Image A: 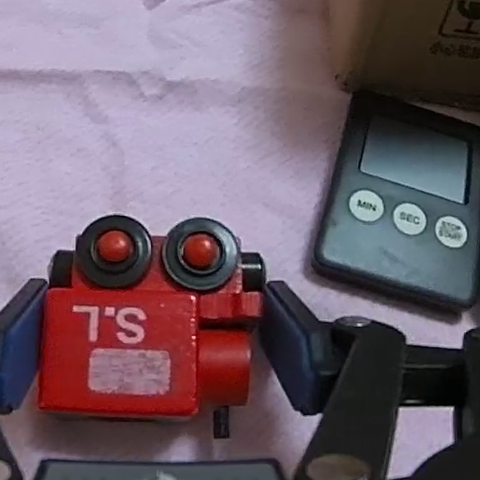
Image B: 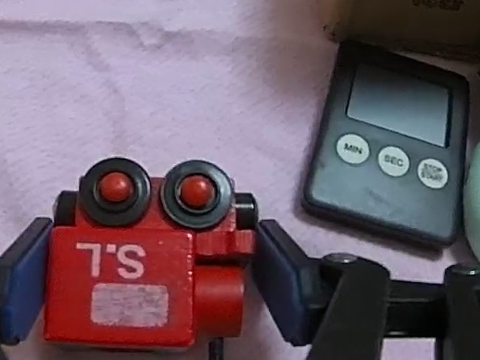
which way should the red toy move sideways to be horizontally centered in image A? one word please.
Right.
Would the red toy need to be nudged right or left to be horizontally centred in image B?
Right.
